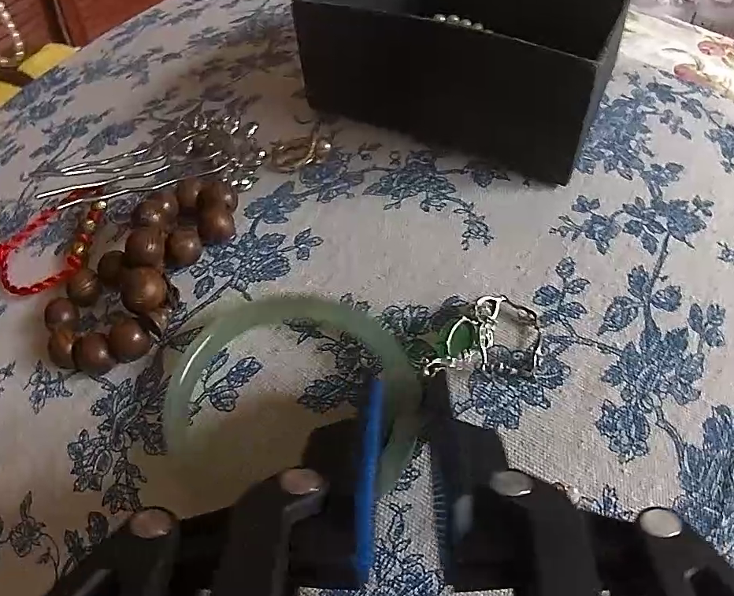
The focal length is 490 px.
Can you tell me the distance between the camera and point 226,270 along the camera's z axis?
162 mm

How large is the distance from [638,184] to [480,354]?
0.108 m

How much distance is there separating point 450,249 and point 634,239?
2.76 inches

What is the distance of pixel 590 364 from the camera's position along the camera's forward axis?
0.132 m

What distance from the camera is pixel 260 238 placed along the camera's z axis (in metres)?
0.170

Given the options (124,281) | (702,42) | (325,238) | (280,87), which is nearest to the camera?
(124,281)

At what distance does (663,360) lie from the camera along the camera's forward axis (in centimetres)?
12.9

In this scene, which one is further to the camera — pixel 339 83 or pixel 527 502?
pixel 339 83

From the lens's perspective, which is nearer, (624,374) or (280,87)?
(624,374)

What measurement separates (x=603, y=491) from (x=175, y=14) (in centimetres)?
42.3

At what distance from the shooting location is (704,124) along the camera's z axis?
202mm

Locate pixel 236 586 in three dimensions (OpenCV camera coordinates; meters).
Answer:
(-0.017, 0.037, 0.054)

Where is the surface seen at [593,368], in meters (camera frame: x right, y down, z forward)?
(0.066, 0.021, 0.131)

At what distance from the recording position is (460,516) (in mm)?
71

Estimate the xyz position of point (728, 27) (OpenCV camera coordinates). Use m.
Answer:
(1.426, -1.063, 1.301)

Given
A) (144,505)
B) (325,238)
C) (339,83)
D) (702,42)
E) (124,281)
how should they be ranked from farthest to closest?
(702,42) > (339,83) > (325,238) > (124,281) > (144,505)

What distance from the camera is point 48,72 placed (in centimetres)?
29.5

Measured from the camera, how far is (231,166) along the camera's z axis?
194 mm

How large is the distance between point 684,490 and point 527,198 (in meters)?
0.118

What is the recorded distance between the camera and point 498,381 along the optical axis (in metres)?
0.132

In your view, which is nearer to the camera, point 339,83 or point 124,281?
point 124,281

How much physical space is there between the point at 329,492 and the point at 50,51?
2.326 ft

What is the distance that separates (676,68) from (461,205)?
0.974 m
